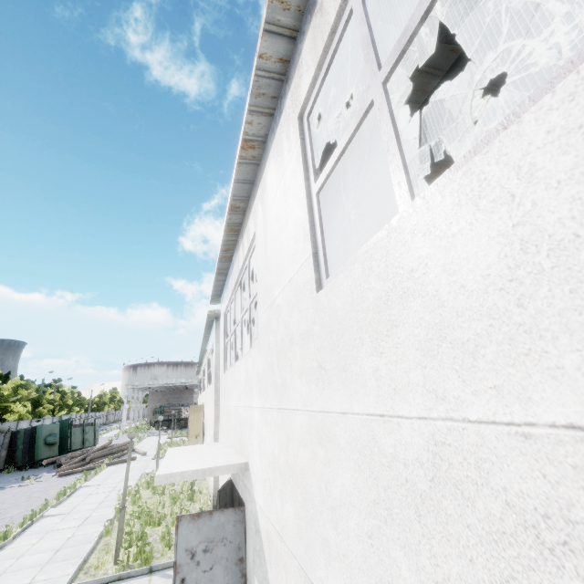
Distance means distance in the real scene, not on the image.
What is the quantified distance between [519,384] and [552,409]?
10cm

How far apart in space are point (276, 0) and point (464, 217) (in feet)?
11.2

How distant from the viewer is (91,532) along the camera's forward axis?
1048 cm

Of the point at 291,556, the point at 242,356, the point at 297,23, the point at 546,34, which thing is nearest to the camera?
the point at 291,556

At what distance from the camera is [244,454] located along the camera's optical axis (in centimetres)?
559

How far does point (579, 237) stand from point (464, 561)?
4.03 feet

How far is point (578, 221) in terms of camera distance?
0.82 meters

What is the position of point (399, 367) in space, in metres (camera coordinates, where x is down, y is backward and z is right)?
(0.39, -1.51, 0.55)

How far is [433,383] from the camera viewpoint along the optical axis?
1288 millimetres

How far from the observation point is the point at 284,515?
317 cm

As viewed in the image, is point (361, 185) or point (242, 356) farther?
point (242, 356)

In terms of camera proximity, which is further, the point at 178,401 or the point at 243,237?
the point at 178,401

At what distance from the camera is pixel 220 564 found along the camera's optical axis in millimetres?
4934

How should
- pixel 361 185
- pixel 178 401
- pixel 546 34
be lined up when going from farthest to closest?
pixel 178 401, pixel 361 185, pixel 546 34

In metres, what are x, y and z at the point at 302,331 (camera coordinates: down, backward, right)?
(0.39, -2.86, 0.10)

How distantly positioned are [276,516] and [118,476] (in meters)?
21.0

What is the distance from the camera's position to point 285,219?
3572 millimetres

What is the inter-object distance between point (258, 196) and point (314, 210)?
2.65 metres

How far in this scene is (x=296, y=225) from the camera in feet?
10.4

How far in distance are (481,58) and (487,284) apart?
474 cm

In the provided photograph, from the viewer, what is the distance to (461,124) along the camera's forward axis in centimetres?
512

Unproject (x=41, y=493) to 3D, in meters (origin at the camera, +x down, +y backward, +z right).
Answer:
(11.23, -16.30, -13.98)
